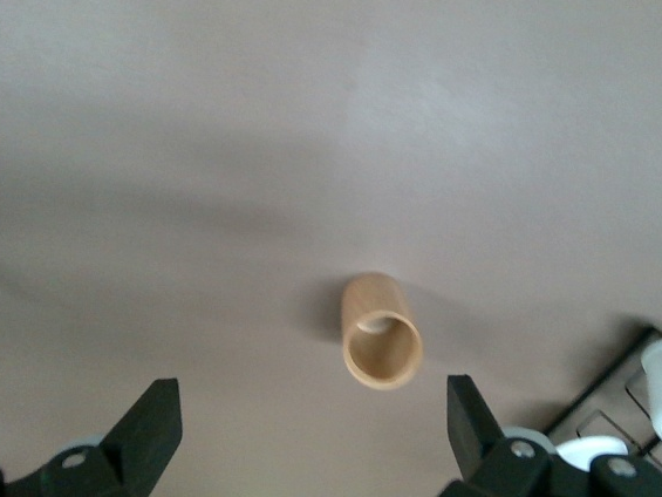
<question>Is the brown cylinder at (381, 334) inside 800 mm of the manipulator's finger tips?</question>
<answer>Yep</answer>
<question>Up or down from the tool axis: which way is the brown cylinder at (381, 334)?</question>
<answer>Down</answer>
